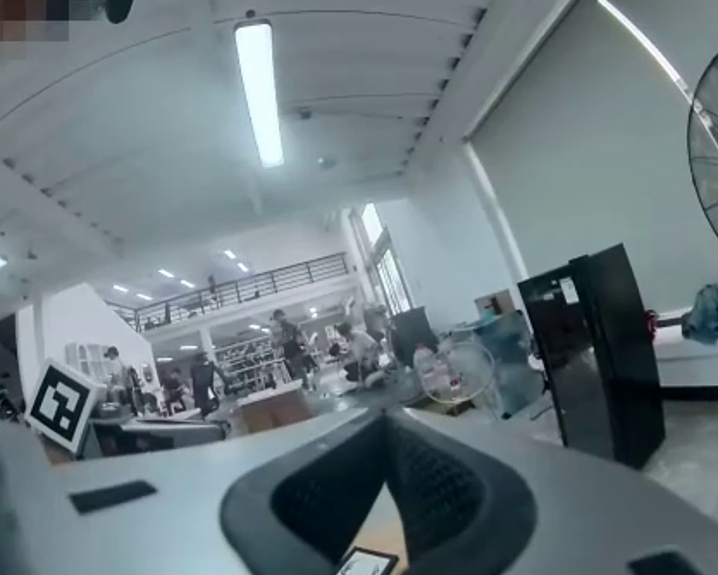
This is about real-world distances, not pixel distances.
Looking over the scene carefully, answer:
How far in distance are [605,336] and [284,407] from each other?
8.460 ft

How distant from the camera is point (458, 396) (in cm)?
240.6

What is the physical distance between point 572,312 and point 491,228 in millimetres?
1567

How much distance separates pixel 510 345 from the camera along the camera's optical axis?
1980mm

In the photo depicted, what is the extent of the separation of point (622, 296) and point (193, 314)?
7.041 metres

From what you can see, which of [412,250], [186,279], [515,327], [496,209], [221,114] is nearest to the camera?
[221,114]

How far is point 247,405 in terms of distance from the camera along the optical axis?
234.5 cm

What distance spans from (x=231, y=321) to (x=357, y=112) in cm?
522.4

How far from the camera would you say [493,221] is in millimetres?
2255

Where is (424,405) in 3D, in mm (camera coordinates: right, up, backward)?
(697, -1295, -2642)

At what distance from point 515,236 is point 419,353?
165.1 cm

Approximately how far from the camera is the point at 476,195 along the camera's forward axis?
2.318 metres

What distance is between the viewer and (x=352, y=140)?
251.3 centimetres

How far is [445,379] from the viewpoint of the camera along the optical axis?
8.316 feet

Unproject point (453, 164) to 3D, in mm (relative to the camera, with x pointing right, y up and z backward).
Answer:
(1000, 1325, -2500)

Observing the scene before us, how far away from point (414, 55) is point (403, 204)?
7.705 ft

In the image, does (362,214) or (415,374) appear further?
(362,214)

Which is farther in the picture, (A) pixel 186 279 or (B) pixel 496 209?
(A) pixel 186 279

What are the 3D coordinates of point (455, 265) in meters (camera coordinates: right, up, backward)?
(1.177, 0.262, -3.027)

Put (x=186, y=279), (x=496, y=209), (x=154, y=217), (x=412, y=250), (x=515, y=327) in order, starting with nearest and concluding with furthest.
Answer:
1. (x=515, y=327)
2. (x=496, y=209)
3. (x=154, y=217)
4. (x=412, y=250)
5. (x=186, y=279)

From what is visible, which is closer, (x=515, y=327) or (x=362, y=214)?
(x=515, y=327)

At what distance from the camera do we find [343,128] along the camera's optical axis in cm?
230.2

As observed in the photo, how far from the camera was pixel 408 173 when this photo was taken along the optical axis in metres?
3.325
